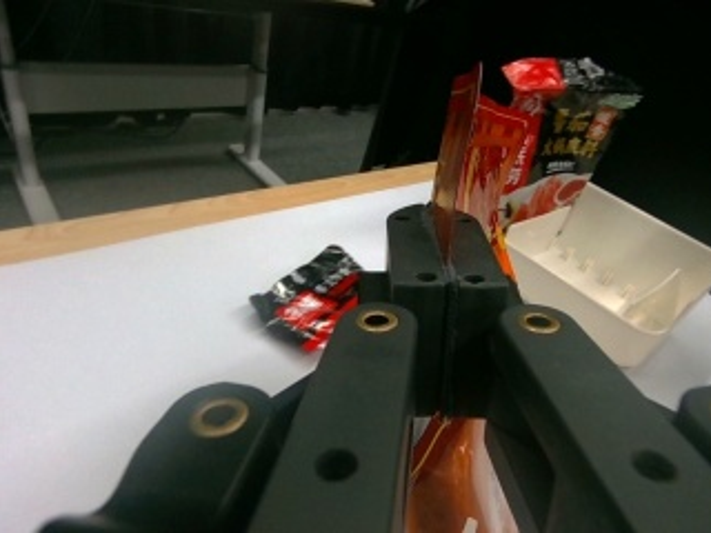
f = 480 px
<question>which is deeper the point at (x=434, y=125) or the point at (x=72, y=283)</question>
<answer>point at (x=434, y=125)</answer>
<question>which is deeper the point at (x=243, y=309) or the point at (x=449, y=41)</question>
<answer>point at (x=449, y=41)</answer>
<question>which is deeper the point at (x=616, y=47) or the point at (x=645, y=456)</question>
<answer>point at (x=616, y=47)</answer>
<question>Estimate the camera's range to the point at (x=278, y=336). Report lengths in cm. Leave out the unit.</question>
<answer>36.5</answer>
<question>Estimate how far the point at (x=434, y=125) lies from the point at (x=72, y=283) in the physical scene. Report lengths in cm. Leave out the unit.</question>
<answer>134.2</answer>
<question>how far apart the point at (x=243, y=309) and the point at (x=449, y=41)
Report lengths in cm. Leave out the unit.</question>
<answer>131.9</answer>
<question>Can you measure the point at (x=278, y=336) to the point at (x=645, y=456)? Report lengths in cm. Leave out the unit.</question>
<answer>33.1</answer>
